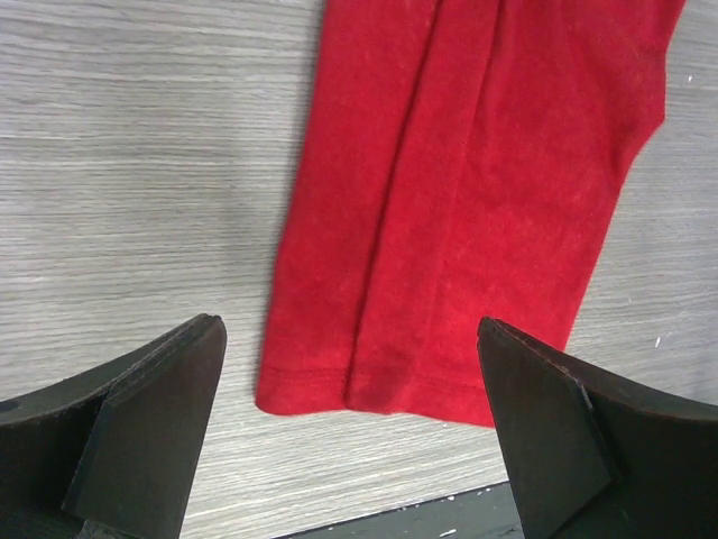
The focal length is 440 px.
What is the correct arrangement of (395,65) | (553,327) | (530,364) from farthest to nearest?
(553,327) → (395,65) → (530,364)

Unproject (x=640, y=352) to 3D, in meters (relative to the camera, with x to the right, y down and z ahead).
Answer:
(0.219, 0.063, 0.341)

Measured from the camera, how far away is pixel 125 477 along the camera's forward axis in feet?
0.280

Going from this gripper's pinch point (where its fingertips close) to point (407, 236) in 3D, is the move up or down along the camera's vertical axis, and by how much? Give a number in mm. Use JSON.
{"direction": "up", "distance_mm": 38}

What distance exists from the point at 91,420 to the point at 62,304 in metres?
0.157

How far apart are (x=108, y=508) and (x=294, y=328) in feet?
0.513

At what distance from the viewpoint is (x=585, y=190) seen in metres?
0.281

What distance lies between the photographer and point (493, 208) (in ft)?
0.853

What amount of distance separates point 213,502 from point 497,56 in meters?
0.295

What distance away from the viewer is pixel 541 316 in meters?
0.292

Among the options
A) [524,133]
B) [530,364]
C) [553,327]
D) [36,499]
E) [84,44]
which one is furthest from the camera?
[553,327]

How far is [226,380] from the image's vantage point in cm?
23.6

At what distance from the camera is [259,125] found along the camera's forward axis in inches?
8.36

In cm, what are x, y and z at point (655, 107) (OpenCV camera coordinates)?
(19.0, -10.6, 28.0)

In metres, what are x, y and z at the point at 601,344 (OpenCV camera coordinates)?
(0.179, 0.054, 0.325)

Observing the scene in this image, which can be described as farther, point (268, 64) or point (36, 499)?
point (268, 64)

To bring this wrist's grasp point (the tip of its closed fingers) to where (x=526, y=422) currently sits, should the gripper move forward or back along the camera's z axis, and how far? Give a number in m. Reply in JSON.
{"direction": "back", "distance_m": 0.041}

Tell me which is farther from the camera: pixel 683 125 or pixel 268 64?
pixel 683 125

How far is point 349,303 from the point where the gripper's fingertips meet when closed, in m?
0.093

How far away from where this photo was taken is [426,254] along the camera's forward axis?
24.9cm

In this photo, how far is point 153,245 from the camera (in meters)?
0.209

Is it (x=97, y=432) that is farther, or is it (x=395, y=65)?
(x=395, y=65)

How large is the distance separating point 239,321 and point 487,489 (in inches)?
8.79

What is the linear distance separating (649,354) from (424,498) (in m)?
0.210

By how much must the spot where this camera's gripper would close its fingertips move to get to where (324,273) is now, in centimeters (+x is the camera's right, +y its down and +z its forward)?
(-1.5, -1.7, 8.5)

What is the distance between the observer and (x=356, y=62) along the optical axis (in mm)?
214
